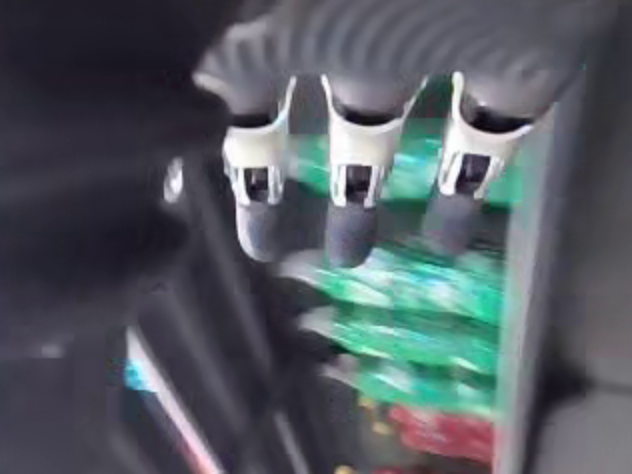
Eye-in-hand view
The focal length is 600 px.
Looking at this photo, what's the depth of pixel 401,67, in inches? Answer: around 4.2 inches
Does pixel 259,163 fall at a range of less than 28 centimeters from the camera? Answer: yes
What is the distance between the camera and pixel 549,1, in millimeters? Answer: around 96 millimeters
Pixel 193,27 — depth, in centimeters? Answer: around 6.7 centimeters
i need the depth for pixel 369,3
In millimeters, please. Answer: around 92 millimeters
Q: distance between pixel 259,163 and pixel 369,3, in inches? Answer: around 2.9 inches
